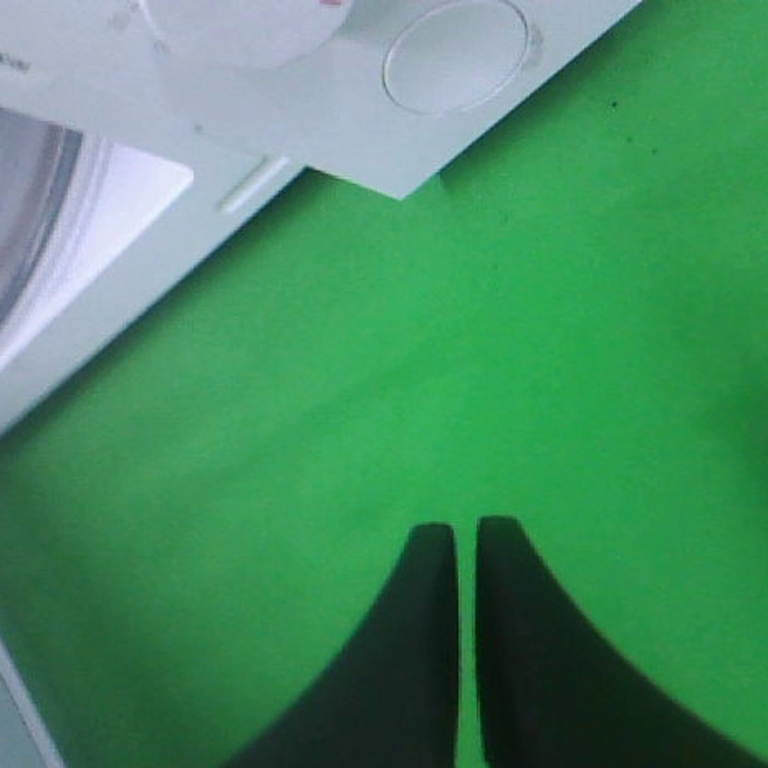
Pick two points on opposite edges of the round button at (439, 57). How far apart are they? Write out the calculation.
Real size ≈ 3.2 cm
Edges: (386, 57), (525, 57)
Size in pixels = 525 - 386 = 139 px
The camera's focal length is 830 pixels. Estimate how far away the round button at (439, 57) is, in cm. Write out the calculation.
Distance from the camera = focal length · real size / size in pixels = 830 · 3.2 / 139 = 19.1 cm
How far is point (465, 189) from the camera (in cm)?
24.1
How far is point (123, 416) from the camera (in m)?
0.327
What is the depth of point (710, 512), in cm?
18.6
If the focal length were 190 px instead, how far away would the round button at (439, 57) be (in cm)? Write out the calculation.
Distance from the camera = focal length · real size / size in pixels = 190 · 3.2 / 139 = 4.4 cm
